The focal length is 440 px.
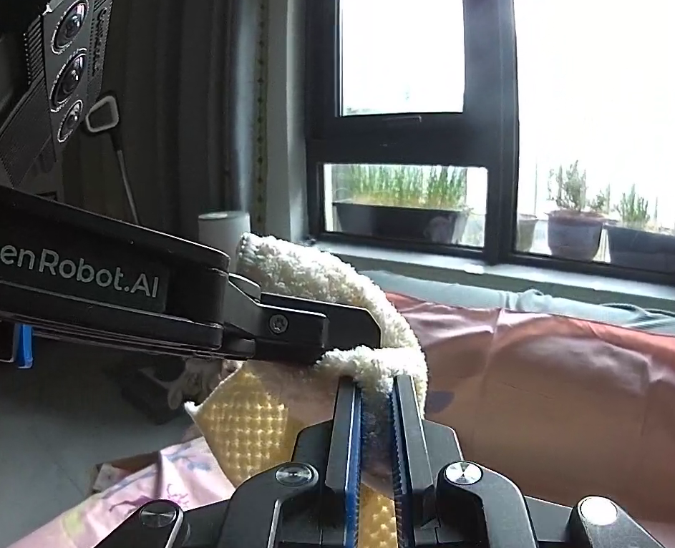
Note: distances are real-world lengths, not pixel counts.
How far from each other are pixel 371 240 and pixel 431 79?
55.8 cm

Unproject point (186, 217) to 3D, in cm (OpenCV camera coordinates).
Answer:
(-54.7, -20.3, 152.3)

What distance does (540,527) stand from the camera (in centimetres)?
6.6

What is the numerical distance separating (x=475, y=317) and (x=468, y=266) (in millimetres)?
552

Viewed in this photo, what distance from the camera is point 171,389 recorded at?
87.4 cm

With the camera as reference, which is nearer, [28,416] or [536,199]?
[536,199]

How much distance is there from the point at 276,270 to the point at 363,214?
137.0 centimetres

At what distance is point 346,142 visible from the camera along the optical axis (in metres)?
1.405

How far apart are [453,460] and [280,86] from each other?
143.4 cm

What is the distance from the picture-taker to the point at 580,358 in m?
0.547

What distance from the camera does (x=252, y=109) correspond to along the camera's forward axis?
136.7cm

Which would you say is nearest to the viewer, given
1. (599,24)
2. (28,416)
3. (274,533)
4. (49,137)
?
(274,533)

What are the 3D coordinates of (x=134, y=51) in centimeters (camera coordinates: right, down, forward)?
(-87.4, -92.8, 155.3)

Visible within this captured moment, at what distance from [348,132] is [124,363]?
1.331m

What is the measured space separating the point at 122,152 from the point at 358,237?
83.9cm

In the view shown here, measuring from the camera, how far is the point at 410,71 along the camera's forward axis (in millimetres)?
1253

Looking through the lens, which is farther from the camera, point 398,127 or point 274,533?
point 398,127

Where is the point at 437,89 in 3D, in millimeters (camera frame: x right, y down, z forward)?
(294, -558, 1223)

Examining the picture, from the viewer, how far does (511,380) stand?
583 mm

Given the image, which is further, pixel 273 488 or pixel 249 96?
pixel 249 96

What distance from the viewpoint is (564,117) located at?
1063 mm

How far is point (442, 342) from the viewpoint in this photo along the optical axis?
65.8cm

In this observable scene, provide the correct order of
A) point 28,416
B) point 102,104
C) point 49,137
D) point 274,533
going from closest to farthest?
point 274,533, point 49,137, point 102,104, point 28,416
